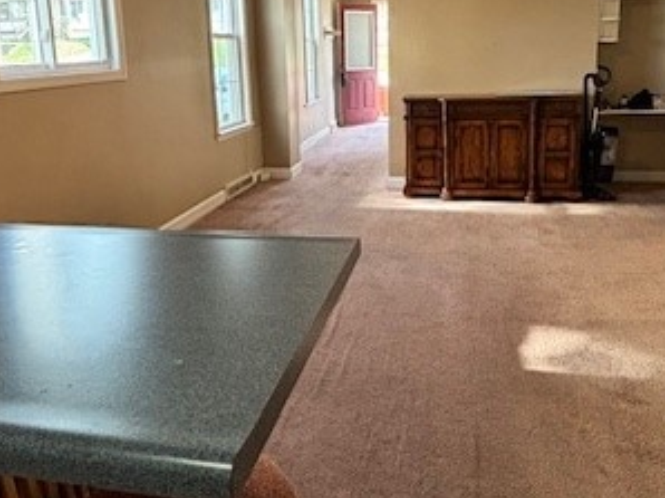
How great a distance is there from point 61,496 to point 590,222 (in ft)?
13.6

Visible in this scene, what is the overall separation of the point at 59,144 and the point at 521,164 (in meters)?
3.62

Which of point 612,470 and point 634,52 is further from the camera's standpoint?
point 634,52

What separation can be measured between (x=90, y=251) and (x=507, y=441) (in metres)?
1.56

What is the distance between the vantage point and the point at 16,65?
2.96m

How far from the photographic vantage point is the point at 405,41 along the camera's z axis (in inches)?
211

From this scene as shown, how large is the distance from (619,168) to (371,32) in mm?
4991

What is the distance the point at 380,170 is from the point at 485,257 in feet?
9.10

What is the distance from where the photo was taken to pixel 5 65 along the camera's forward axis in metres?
2.87

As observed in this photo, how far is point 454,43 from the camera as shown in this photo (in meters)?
5.32

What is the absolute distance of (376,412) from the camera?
2.37 meters

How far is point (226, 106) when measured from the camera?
5.57 m

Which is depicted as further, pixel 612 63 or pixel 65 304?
pixel 612 63

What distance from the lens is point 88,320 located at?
3.15 feet

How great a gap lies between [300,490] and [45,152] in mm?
2104

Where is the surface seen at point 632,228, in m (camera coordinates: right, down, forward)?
(2.15, -0.18, 4.36)

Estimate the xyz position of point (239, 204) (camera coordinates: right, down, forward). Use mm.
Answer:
(-807, -430, 5328)

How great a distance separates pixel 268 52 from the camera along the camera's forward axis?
5.91m

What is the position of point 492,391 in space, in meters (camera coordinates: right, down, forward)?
(0.62, 0.52, 2.47)

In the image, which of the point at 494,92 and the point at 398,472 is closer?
the point at 398,472

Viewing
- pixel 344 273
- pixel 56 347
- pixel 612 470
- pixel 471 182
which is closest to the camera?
pixel 56 347

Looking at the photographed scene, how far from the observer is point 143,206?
4.07m

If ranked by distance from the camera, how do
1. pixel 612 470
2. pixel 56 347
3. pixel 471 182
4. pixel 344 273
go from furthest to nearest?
pixel 471 182 > pixel 612 470 > pixel 344 273 > pixel 56 347
